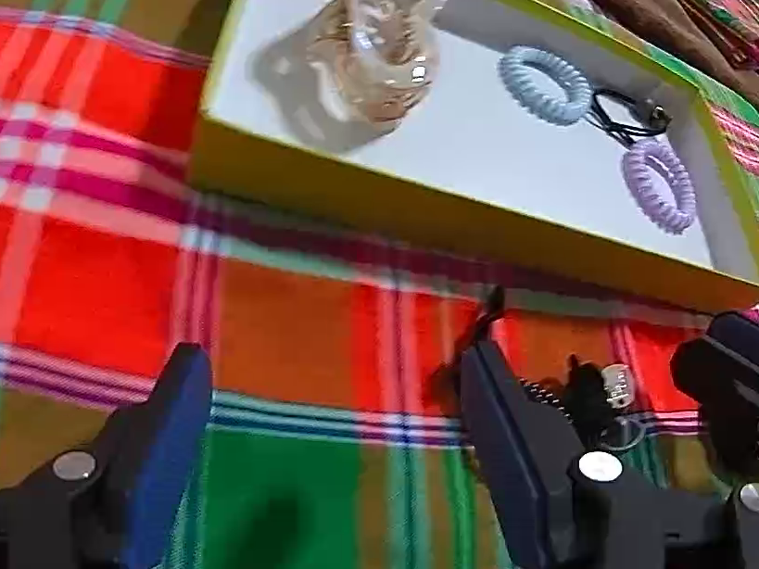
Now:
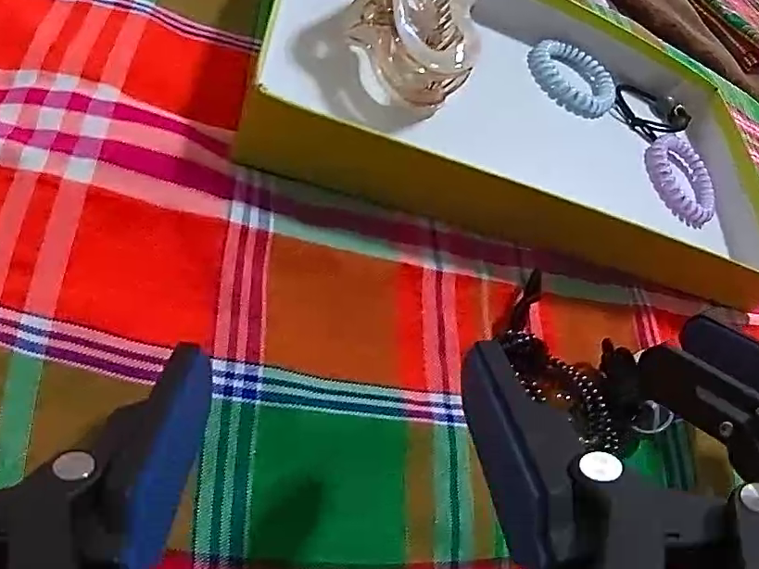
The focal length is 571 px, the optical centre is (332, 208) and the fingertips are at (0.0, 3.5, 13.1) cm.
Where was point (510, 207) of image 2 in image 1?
[470, 223]
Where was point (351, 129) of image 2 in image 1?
[301, 151]
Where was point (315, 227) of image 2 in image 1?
[270, 249]
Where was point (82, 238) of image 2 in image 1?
[39, 267]
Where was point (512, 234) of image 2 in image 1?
[473, 250]
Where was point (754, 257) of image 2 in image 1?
[737, 261]
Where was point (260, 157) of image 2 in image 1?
[215, 180]
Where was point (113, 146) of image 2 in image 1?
[68, 174]
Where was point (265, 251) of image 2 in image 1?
[218, 276]
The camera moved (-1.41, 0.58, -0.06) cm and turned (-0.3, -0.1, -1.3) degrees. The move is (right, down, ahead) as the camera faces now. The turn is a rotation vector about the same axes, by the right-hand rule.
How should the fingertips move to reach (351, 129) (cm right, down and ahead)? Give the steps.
Same point in image 1: (301, 151)
Lens distortion: small
Corrected for the turn = (301, 151) rotated by (0.3, 0.1, 1.3) degrees = (303, 147)
Parallax in x = 303 - 351 = -48 px
Pixels from centre = 303 - 332 = -29 px
Depth = (focal length * move right - pixels from centre * move ahead) / parallax = (571 * (-1.41) - (-29) * (-0.06)) / (-48) = (-805.11 - 1.74) / (-48) = -806.85 / (-48) = 16.8 cm
Right of the camera = (x - centre x) * depth / focal length = (351 - 332) * 16.8 / 571 = 0.6 cm
Down from the camera = (y - centre y) * depth / focal length = (129 - 208) * 16.8 / 571 = -2.3 cm
From the fingertips = (right, down, depth) - fingertips = (0.6, -2.3, 16.8) - (0.0, 3.5, 13.1) = (0.6, -5.8, 3.7) cm
Between the fingers? no
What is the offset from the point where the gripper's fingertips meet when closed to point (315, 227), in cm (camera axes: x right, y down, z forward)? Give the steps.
Same point in image 1: (270, 249)
Lens distortion: small
Corrected for the turn = (270, 249) rotated by (0.3, 0.1, 1.3) degrees = (270, 245)
Parallax in x = 270 - 315 = -45 px
Pixels from centre = 270 - 332 = -62 px
Depth = (focal length * move right - pixels from centre * move ahead) / parallax = (571 * (-1.41) - (-62) * (-0.06)) / (-45) = (-805.11 - 3.72) / (-45) = -808.83 / (-45) = 18.0 cm
Right of the camera = (x - centre x) * depth / focal length = (315 - 332) * 18.0 / 571 = -0.5 cm
Down from the camera = (y - centre y) * depth / focal length = (227 - 208) * 18.0 / 571 = 0.6 cm
From the fingertips = (right, down, depth) - fingertips = (-0.5, 0.6, 18.0) - (0.0, 3.5, 13.1) = (-0.5, -2.9, 4.9) cm
Between the fingers? no
